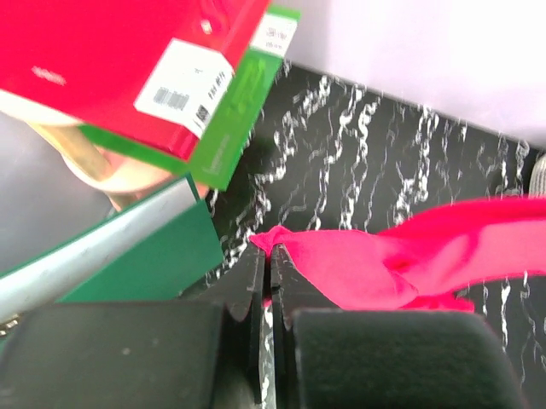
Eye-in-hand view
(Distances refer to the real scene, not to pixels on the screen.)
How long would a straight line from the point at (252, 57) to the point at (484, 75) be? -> As the crow flies, the point at (252, 57) to the point at (484, 75) is 43 cm.
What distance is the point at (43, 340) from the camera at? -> The point at (43, 340) lies at roughly 3 cm from the camera.
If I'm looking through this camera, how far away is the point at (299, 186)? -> The estimated depth of the point at (299, 186) from the camera is 64 cm.
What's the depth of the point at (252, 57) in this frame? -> The distance from the camera to the point at (252, 57) is 48 cm.
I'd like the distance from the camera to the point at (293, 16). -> Relative to the camera, the point at (293, 16) sits at a depth of 50 cm.
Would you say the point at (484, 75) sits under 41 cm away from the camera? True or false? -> False.
